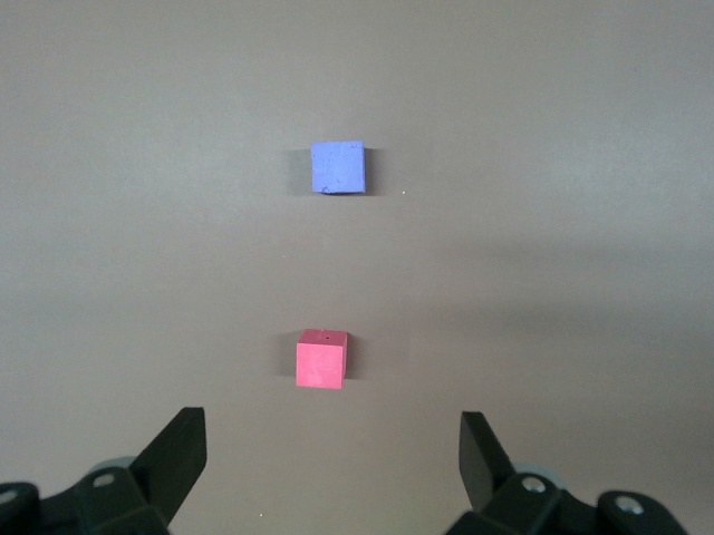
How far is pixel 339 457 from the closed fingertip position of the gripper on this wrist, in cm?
52.3

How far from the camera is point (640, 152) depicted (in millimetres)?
549

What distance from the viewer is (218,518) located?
2.194 feet

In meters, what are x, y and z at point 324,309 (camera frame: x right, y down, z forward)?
(-0.051, 0.052, 0.606)

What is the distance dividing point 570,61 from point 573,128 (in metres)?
0.082

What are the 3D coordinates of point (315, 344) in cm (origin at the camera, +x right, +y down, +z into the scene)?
(-5.8, 9.3, 55.6)

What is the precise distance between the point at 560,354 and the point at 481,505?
0.536 metres

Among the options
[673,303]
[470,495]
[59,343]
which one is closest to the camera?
[470,495]

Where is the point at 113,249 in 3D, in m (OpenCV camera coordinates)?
(-0.350, -0.033, 0.607)

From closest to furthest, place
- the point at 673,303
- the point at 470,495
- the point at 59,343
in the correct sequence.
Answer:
the point at 470,495
the point at 673,303
the point at 59,343

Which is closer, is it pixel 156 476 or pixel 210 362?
pixel 156 476

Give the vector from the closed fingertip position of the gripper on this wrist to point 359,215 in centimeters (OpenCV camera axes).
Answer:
(0.9, -13.8, 41.8)

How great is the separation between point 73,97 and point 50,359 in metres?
0.379

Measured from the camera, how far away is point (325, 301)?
0.604m

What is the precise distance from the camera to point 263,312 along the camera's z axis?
2.005 ft

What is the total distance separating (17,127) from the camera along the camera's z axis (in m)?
0.586

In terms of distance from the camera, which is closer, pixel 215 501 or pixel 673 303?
pixel 673 303

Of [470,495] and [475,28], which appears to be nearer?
[470,495]

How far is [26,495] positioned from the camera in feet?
0.320

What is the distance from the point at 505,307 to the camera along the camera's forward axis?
1.939ft

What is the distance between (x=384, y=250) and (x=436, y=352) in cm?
16.2

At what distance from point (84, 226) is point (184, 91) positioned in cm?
23.8

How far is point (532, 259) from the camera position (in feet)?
1.898

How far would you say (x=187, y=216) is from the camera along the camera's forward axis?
59.4 centimetres

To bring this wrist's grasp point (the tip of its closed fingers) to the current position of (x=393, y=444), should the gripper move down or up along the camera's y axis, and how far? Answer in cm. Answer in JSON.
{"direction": "down", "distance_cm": 19.0}

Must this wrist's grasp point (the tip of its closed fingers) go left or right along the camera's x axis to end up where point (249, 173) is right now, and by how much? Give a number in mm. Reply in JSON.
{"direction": "left", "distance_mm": 139}

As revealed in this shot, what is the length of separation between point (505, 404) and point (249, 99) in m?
0.546
